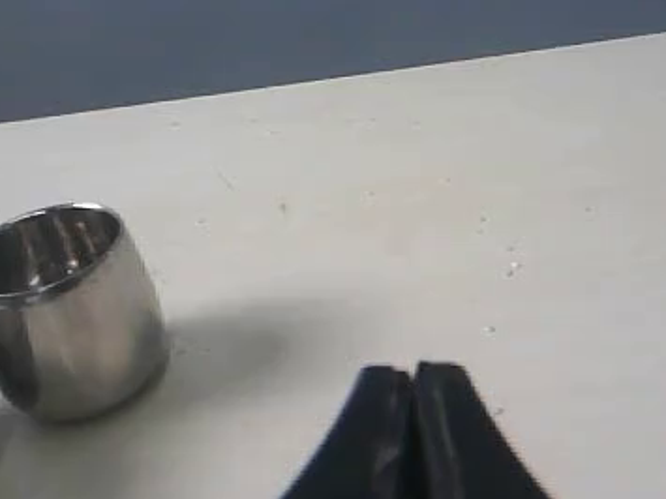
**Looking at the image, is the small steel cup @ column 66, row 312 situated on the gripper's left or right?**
My answer: left.

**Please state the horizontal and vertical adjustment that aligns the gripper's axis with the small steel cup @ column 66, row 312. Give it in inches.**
You'd move 5.4 in left and 4.1 in down.

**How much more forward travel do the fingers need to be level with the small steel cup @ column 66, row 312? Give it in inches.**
8.9 in forward.

